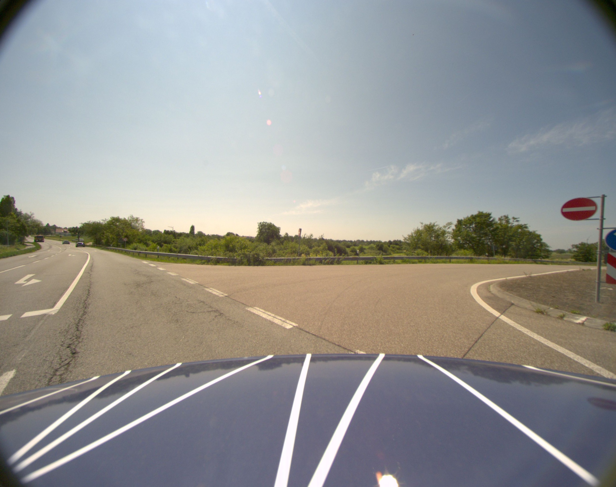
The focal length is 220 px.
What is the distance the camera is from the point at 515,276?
1210 cm

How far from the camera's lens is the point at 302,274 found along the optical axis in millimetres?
11793

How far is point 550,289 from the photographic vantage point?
753 cm

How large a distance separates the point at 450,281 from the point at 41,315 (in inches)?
535

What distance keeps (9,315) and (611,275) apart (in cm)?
1432

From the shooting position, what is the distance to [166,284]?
8.86m

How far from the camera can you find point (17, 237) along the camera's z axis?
48947mm

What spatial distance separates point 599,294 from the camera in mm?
6846

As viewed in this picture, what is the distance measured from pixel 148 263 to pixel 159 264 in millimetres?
1600

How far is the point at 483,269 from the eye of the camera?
15.1 meters

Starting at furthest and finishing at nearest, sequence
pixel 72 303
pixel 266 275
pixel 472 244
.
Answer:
pixel 472 244 > pixel 266 275 > pixel 72 303

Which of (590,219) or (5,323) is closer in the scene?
(5,323)

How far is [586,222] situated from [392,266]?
11.3m

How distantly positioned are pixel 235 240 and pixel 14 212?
280 feet

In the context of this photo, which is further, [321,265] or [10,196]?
[10,196]

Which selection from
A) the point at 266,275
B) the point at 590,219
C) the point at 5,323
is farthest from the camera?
the point at 266,275

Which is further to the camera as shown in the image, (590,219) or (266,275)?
(266,275)

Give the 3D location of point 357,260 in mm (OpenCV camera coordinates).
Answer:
(3857, 1182, 17461)

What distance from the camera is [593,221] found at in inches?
210

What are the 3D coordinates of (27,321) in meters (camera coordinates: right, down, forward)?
(-6.09, 1.63, 4.68)

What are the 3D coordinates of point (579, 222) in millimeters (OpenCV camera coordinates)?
(6871, -595, 5508)

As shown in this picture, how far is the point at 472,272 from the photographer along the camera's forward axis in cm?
1324

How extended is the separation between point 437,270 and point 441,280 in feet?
15.4
